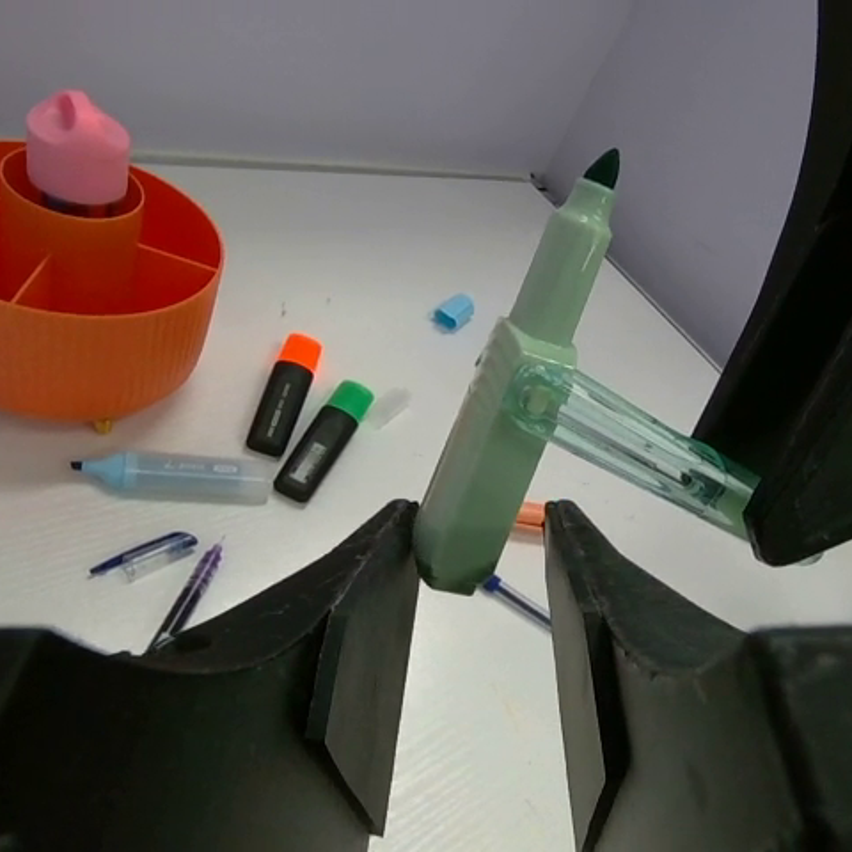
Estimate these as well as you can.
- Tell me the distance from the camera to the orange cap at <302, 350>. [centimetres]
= 48.4
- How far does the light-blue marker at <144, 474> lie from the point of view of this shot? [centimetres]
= 37.4
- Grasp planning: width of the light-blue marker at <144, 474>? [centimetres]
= 2.5
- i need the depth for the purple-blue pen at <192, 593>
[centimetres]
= 34.6
